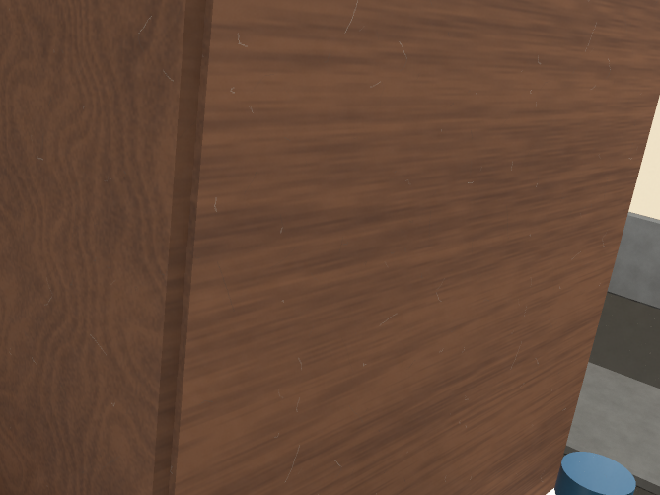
Depth ordering question: the surface at (634, 75) in front of the surface at (419, 243) relative to the camera?
Answer: no
Which of the surface at (456, 4) and the surface at (606, 217) is the camera farther from?
Answer: surface at (606, 217)
Okay, the surface at (324, 352) versus the surface at (561, 397): which one's closer to the camera?
Answer: surface at (324, 352)
